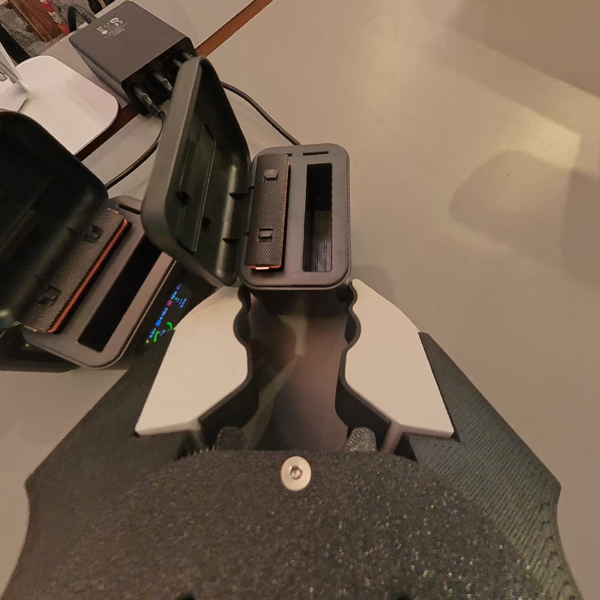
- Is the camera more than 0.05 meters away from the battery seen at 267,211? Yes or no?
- Yes.
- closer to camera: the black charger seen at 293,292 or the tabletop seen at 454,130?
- The black charger.
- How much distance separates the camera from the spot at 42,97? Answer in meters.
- Roughly 0.238 meters.
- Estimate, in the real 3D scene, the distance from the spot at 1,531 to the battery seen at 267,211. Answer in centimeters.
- Roughly 21.1 centimeters.
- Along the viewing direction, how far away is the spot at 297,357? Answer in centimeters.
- Roughly 14.0 centimeters.
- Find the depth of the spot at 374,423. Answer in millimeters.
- Roughly 66 millimeters.
